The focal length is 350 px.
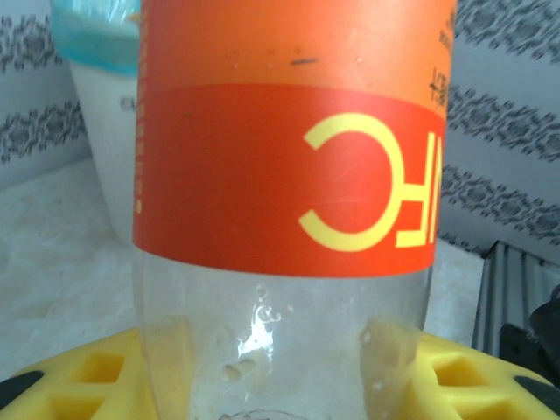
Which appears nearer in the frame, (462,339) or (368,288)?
(368,288)

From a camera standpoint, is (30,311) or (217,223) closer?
(217,223)

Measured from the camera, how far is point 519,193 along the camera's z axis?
0.59 metres

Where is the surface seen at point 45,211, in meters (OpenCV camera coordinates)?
(-0.348, -0.002, 0.520)

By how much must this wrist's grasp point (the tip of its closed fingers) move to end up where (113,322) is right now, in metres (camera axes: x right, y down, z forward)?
(-0.187, 0.092, 0.301)

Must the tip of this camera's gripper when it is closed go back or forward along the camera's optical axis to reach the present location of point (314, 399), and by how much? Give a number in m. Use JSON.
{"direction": "back", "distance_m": 0.043}

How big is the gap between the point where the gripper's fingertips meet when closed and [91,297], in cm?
39.8

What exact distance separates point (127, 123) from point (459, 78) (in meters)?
0.52

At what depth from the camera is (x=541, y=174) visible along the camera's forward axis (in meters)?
0.56

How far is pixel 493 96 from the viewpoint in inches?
21.49

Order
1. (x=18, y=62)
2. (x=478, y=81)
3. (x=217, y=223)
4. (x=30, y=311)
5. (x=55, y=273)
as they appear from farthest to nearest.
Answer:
(x=478, y=81) > (x=18, y=62) > (x=55, y=273) > (x=30, y=311) > (x=217, y=223)

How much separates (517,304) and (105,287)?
1.951 ft

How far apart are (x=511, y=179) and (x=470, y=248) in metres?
0.16

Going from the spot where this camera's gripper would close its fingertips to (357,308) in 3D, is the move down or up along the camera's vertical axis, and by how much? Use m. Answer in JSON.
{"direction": "up", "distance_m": 0.020}

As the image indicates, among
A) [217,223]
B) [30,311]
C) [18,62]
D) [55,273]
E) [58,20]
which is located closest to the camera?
[217,223]

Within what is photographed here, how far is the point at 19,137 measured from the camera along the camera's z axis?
547mm

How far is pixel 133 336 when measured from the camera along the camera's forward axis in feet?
0.26

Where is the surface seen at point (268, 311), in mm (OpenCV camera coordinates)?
(-1, 14, 50)

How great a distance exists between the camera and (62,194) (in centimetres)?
55.5

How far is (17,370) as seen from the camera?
339 millimetres

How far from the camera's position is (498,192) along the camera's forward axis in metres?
0.61

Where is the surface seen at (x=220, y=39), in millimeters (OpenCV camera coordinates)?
(-7, -24, 48)

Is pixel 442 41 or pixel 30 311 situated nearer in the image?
pixel 442 41

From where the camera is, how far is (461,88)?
563 mm

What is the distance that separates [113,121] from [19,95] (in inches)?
12.05
